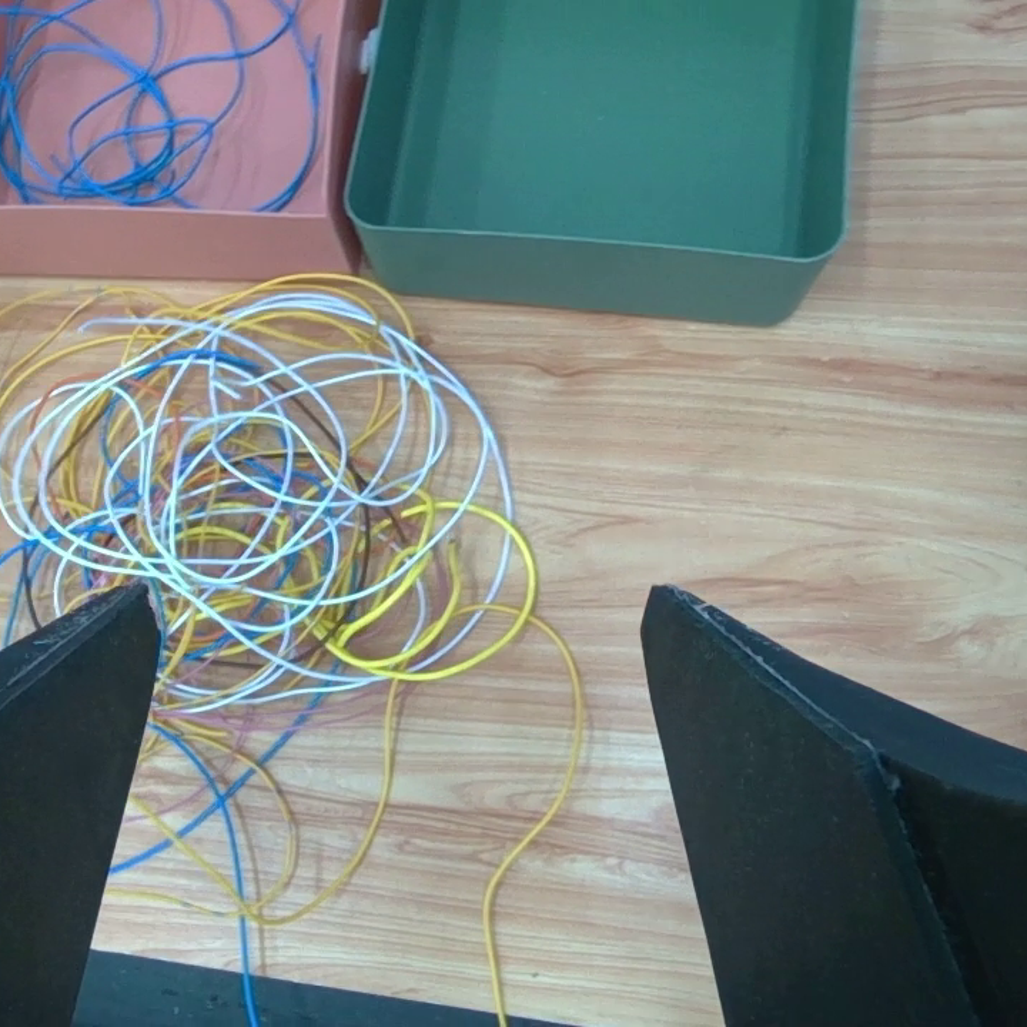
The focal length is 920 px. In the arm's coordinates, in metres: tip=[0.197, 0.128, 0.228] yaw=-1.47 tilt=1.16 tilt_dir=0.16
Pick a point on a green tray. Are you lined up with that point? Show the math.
Green tray: pixel (599, 169)
Where the gripper would land if lowered vertically: (481, 704)
Error right in the picture ≈ 0.058 m
Error up in the picture ≈ 0.229 m
Picture right, in the arm's axes = (cos(yaw), sin(yaw)) = (cos(-1.47), sin(-1.47)) = (0.101, -0.995)
Picture up, in the arm's axes = (-sin(yaw), cos(yaw)) = (0.995, 0.101)
Move = error right * picture right + error up * picture up = 0.058 * (0.101, -0.995) + 0.229 * (0.995, 0.101) = (0.234, -0.035) m
New position = tip + move = (0.197, 0.128) + (0.234, -0.035) = (0.431, 0.093) m
Distance to move = sqrt(0.234^2 + (-0.035)^2) = 0.237 m
Lined up (within 0.02 m)? 0.237 >= 0.02, so no
